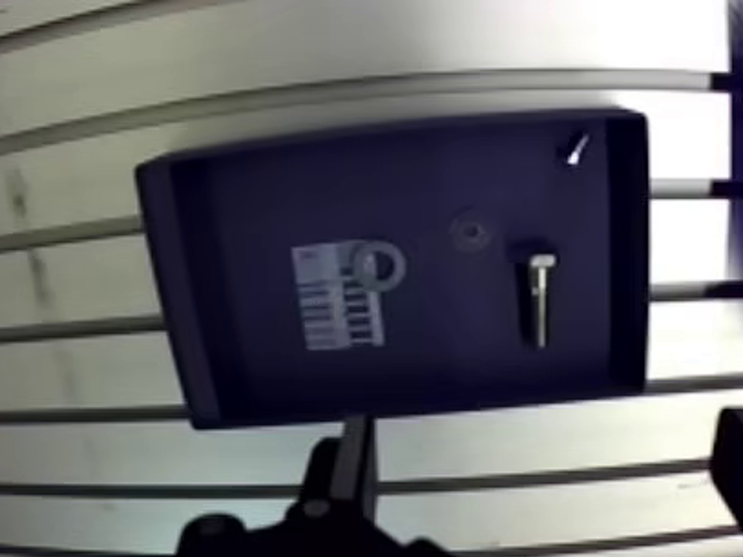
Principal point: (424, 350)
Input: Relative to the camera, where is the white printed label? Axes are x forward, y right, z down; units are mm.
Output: (316, -37, -19)
